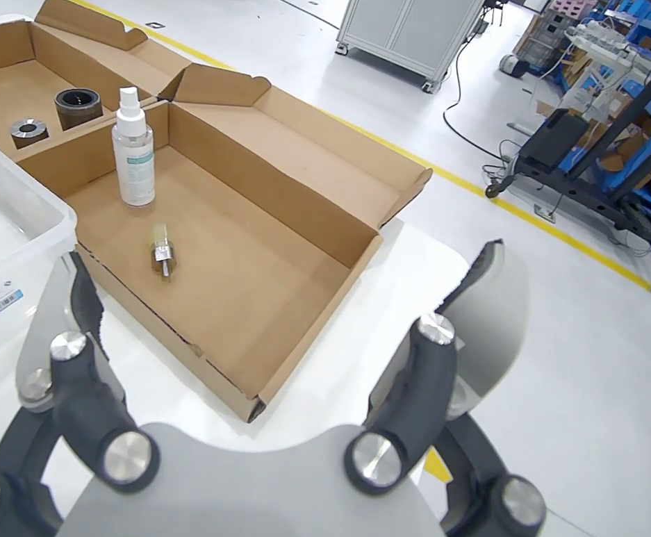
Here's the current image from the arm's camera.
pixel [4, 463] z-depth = 0.062 meters.
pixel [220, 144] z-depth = 0.393 meters.
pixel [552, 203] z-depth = 2.017 meters.
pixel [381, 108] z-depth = 2.131 meters.
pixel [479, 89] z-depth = 2.938 meters.
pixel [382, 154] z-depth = 0.548 meters.
